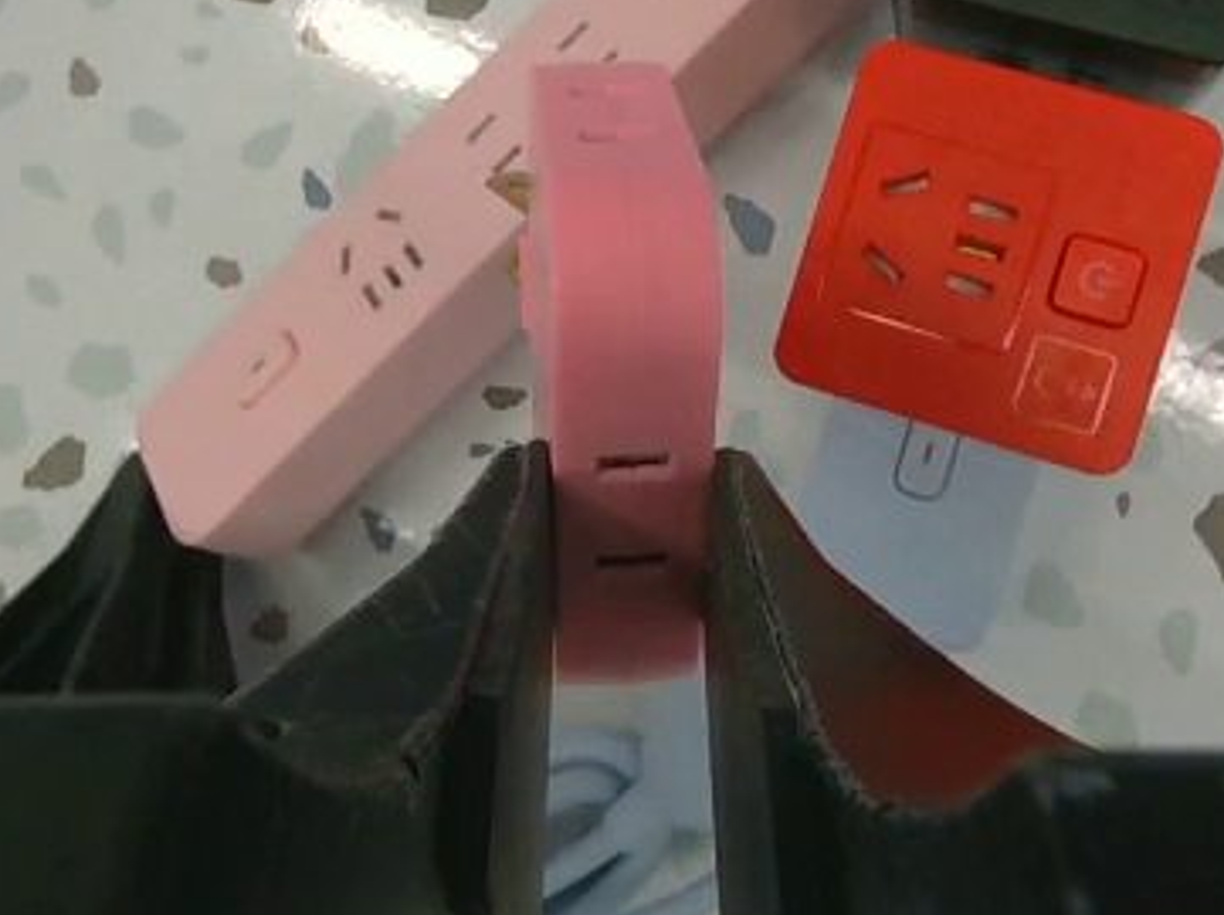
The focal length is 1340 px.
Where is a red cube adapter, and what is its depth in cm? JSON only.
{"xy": [1005, 225], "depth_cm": 21.3}
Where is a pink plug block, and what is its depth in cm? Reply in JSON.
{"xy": [622, 259], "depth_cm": 12.4}
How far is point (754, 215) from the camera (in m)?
0.309
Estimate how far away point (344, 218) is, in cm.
29.7
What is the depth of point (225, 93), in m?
0.338
